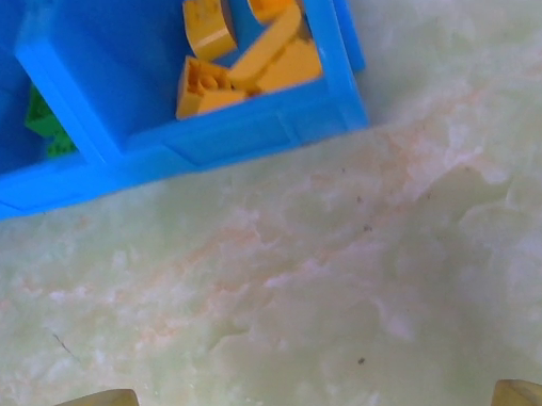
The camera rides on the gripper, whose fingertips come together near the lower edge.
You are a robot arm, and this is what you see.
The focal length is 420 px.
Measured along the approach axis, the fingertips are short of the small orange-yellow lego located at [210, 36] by 27 cm.
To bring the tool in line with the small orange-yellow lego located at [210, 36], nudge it left.
